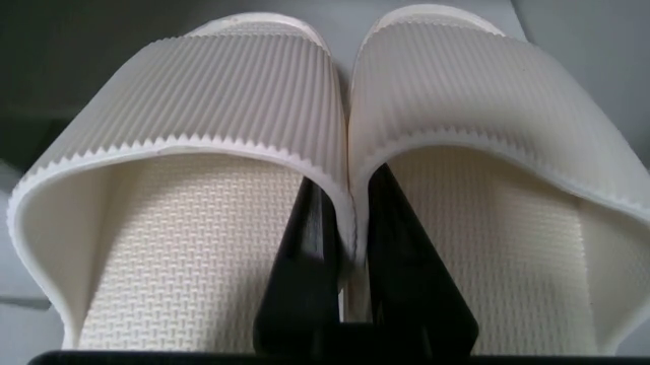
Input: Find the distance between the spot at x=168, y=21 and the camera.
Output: 24.7 centimeters.
